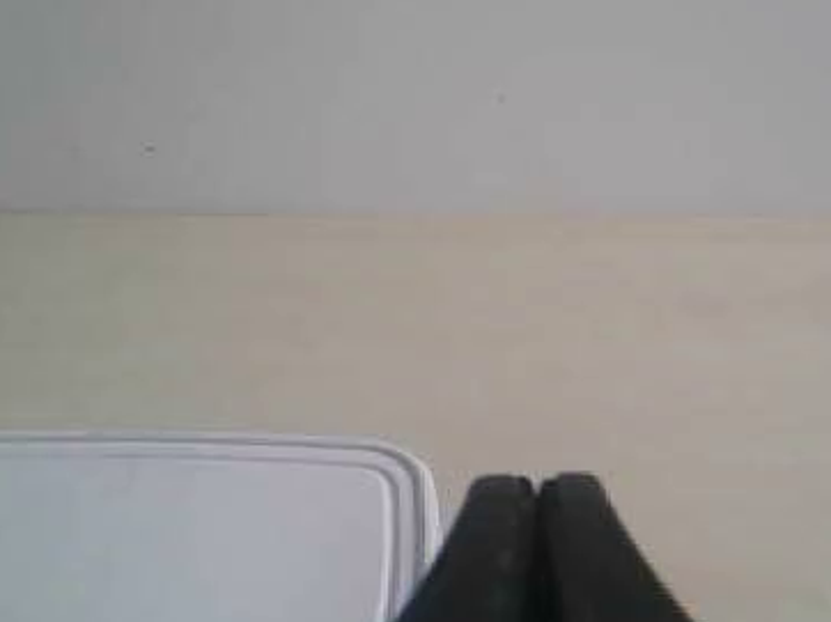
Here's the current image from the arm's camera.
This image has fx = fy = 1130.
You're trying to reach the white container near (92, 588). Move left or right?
Left
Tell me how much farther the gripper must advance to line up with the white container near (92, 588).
6.7 inches
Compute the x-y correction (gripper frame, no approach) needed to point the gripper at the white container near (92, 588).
Left by 4.8 inches, then down by 5.1 inches
